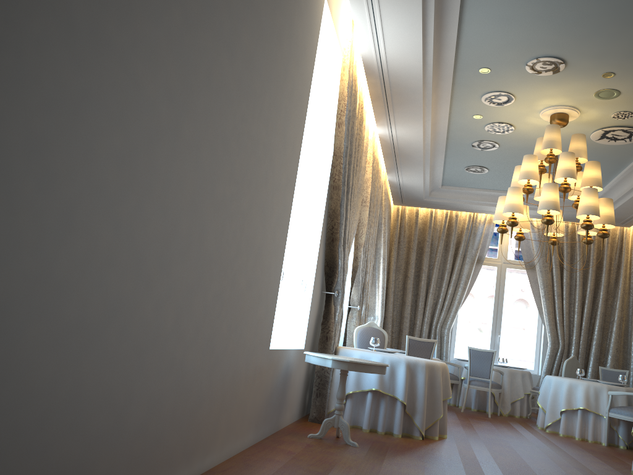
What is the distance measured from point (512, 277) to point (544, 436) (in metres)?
11.3

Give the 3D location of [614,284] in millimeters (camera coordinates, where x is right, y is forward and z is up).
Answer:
(6270, 11523, -994)

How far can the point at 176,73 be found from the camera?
2.56 meters

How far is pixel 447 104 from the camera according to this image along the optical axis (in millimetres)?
7511

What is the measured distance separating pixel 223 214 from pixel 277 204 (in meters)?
1.12

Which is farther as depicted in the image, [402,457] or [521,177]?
[521,177]

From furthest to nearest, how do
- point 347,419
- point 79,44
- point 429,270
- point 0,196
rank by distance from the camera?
point 429,270 > point 347,419 > point 79,44 > point 0,196

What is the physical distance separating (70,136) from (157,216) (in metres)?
0.70

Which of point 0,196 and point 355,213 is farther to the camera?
point 355,213

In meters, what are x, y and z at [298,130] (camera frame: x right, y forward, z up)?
(-0.16, 4.73, 0.92)

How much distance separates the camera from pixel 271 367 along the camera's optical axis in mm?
4699

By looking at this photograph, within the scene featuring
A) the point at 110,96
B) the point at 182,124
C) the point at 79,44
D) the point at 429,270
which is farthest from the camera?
the point at 429,270

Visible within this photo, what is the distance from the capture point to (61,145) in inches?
72.7

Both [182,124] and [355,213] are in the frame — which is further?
[355,213]

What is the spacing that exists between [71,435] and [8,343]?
1.82ft

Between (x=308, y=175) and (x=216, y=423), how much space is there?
3.38 m

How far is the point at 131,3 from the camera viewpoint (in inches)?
84.5

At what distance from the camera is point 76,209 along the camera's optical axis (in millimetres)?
1959

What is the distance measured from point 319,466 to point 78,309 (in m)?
2.63

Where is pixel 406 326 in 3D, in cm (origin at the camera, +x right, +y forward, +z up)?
(195, 1187, -193)

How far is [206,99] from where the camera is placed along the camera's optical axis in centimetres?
289

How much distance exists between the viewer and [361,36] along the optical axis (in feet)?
18.9

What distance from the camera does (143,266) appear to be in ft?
8.06
